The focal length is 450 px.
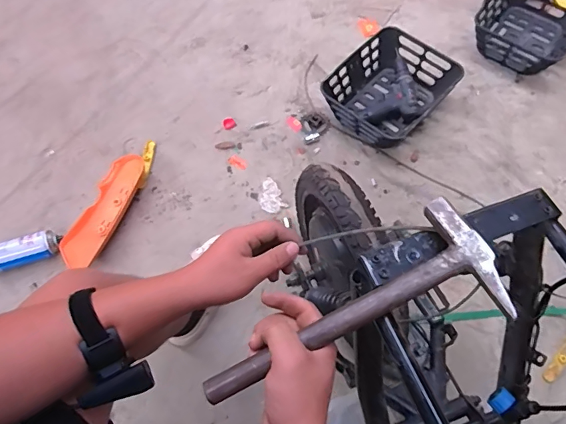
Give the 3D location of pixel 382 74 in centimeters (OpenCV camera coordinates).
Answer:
(30.5, -42.0, 137.5)

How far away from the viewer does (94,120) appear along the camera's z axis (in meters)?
1.311

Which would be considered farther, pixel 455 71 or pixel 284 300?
pixel 455 71

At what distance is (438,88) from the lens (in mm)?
1301

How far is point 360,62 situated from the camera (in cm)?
131.2

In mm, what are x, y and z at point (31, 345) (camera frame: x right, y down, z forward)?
(-234, 125, 418)

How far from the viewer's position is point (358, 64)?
1.311 meters

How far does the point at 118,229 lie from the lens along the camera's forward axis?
3.788ft

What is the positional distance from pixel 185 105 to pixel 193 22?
334 mm

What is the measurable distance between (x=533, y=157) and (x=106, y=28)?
1.364m

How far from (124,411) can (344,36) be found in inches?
49.26

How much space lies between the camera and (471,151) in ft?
4.184

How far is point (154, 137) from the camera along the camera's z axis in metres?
1.281

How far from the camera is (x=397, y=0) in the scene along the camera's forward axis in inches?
61.09

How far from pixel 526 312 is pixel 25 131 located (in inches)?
52.64

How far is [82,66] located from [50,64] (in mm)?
104

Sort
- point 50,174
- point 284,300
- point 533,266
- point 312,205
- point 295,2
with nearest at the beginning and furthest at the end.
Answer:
1. point 284,300
2. point 533,266
3. point 312,205
4. point 50,174
5. point 295,2

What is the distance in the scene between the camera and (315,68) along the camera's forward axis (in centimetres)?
140.9

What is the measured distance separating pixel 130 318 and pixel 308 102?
102.5 centimetres

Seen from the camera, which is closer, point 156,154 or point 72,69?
point 156,154

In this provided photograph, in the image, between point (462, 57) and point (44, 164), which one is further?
point (462, 57)

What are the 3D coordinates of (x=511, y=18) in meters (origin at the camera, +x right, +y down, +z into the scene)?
(0.762, -0.643, 1.501)

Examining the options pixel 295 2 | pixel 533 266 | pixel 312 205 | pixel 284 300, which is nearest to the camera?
pixel 284 300
